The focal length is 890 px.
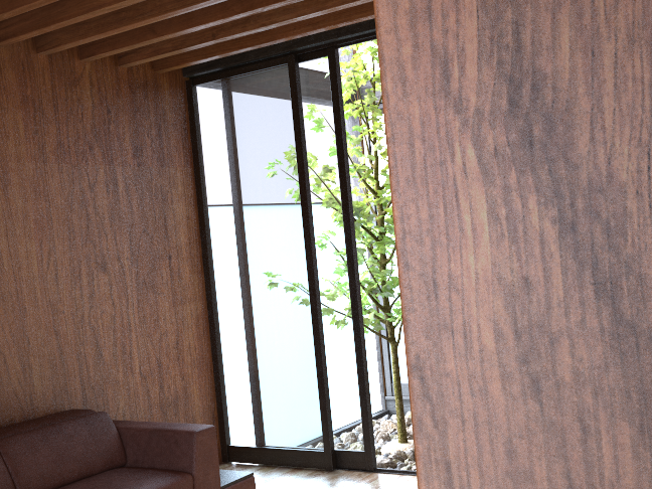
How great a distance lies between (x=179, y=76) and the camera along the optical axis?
5195 mm

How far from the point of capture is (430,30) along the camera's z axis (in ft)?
0.97

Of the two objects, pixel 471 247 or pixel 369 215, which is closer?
pixel 471 247

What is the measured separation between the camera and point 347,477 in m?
4.69

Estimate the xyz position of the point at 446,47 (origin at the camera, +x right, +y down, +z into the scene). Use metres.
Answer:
(0.04, -0.06, 0.29)

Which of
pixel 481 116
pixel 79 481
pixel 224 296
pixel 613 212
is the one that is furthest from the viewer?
pixel 224 296

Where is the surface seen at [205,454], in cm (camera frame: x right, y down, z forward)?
(-53, 93, 391)

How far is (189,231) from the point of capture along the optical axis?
5.16 m

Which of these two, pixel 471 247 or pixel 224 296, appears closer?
pixel 471 247

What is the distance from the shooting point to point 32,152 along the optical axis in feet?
13.8

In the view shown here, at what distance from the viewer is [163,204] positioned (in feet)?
16.3

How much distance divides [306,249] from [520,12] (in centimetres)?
458

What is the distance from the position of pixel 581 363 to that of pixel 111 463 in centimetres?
395

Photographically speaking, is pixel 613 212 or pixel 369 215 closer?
pixel 613 212

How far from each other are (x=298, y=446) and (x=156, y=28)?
237 centimetres

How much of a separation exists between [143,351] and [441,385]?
4595mm

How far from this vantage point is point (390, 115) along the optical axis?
304 mm

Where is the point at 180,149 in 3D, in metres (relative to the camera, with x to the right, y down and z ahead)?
(-0.84, -0.55, 5.15)

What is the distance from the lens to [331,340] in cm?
487

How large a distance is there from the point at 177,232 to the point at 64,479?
5.70ft

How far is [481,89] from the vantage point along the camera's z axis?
0.29 metres

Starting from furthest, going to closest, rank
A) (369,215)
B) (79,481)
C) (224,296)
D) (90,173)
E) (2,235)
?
(369,215), (224,296), (90,173), (2,235), (79,481)

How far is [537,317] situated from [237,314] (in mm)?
4906
